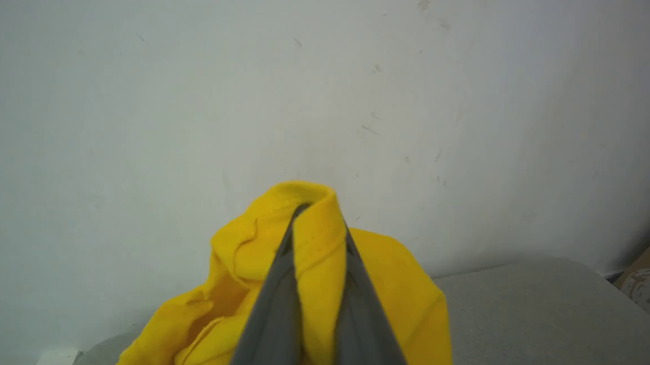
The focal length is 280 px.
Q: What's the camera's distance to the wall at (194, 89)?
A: approximately 381 mm
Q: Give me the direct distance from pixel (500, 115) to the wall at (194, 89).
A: approximately 520 mm
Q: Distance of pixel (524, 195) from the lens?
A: approximately 647 mm
